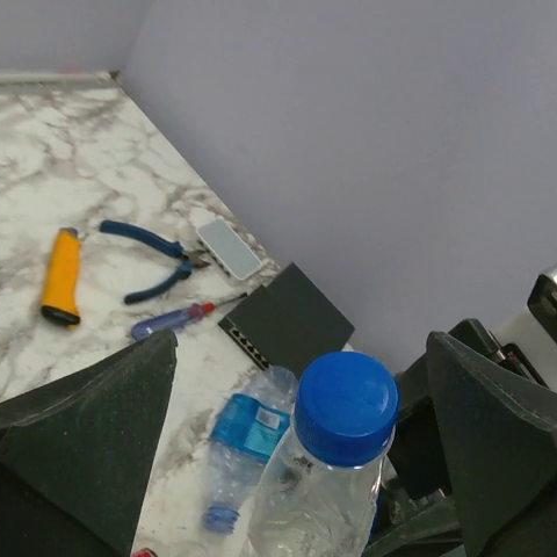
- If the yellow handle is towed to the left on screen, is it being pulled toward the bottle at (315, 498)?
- no
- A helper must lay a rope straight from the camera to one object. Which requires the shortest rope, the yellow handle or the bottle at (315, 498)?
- the bottle
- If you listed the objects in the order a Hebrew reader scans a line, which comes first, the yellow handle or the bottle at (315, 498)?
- the bottle
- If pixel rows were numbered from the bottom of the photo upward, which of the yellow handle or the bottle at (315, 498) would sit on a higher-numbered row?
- the yellow handle
